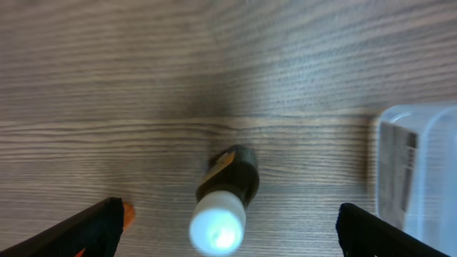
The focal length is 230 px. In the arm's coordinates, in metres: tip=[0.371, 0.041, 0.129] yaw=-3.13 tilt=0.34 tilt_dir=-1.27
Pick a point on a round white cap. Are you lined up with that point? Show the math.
Round white cap: pixel (218, 222)
Spot straight below the gripper: (240, 153)
Offset right in the picture ≈ -0.007 m
Offset up in the picture ≈ -0.017 m
Picture right, in the arm's axes = (cos(yaw), sin(yaw)) = (cos(-3.13), sin(-3.13)) = (-1.000, -0.012)
Picture up, in the arm's axes = (-sin(yaw), cos(yaw)) = (0.012, -1.000)
Move = offset right * picture right + offset up * picture up = -0.007 * (-1.000, -0.012) + (-0.017) * (0.012, -1.000) = (0.007, 0.017) m
Target = tip + move = (0.371, 0.041) + (0.007, 0.017) = (0.378, 0.058) m
Distance to move = sqrt(0.007^2 + 0.017^2) = 0.018 m
Lined up (within 0.02 m)? 0.018 < 0.02, so yes
